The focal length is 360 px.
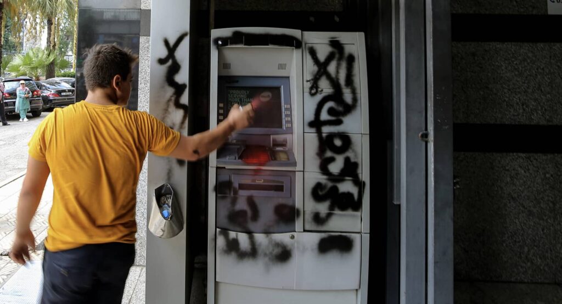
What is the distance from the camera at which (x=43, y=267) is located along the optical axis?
1483 millimetres

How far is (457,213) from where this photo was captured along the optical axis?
9.67ft

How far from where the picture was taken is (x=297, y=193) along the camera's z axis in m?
2.19

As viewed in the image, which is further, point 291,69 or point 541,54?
point 541,54

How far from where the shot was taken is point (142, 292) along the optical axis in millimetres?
2842

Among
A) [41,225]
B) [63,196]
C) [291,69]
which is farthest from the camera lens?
[41,225]

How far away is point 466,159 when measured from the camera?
2953 millimetres

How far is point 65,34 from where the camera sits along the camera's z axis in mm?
26781

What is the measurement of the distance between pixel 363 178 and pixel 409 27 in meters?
0.94

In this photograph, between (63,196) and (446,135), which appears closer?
(63,196)

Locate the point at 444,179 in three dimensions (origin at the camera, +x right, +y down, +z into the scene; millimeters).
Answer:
(889, 147, 1960)

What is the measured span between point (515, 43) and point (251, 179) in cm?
243

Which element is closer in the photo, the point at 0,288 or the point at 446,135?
the point at 446,135

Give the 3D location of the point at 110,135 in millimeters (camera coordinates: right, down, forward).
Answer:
(-700, -69, 1479)

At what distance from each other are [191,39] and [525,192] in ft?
9.30

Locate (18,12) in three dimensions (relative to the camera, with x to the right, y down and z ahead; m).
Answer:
(-10.91, -5.81, 15.04)

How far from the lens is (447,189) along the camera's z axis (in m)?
1.96

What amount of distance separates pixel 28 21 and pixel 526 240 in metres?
22.3

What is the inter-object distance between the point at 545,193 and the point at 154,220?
300cm

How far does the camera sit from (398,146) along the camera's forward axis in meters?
2.32

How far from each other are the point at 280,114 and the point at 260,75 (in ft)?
0.98

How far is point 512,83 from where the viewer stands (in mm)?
2918

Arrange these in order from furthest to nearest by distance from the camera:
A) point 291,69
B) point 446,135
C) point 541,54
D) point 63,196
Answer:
1. point 541,54
2. point 291,69
3. point 446,135
4. point 63,196
